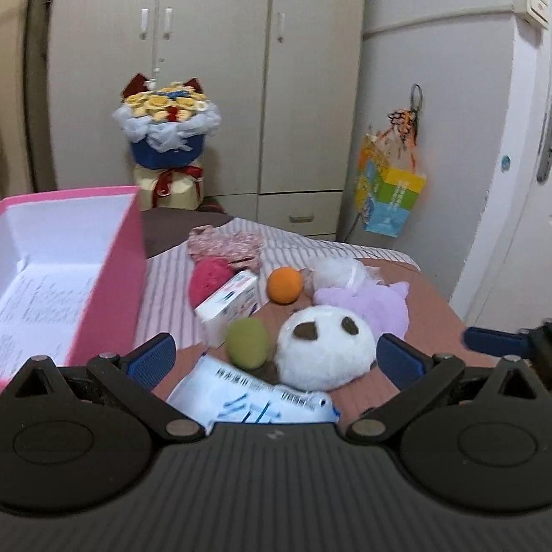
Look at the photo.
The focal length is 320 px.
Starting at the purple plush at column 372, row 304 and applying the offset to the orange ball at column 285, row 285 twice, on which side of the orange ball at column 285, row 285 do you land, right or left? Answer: left
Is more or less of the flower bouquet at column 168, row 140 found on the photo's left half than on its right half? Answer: more
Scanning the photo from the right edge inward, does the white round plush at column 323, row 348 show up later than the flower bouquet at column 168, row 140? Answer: no
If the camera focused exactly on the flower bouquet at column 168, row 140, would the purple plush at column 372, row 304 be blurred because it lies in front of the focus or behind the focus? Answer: in front of the focus
